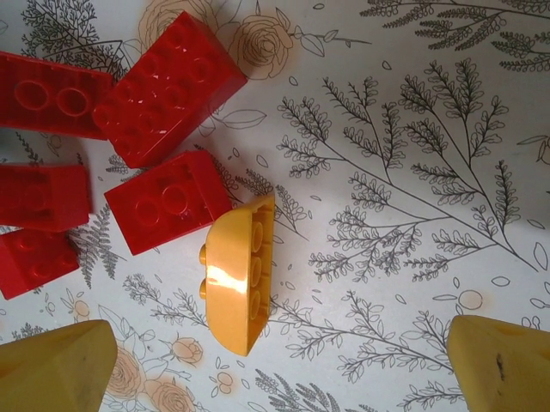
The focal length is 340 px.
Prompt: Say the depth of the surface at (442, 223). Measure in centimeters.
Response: Roughly 13.7 centimeters

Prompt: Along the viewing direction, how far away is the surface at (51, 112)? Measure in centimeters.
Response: Roughly 15.5 centimeters

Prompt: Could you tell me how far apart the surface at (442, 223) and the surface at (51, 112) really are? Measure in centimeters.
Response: Roughly 18.1 centimeters

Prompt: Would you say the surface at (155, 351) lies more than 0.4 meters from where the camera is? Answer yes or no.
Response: No

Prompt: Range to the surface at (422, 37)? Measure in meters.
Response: Roughly 0.126 meters

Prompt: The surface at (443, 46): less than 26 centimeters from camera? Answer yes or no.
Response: Yes

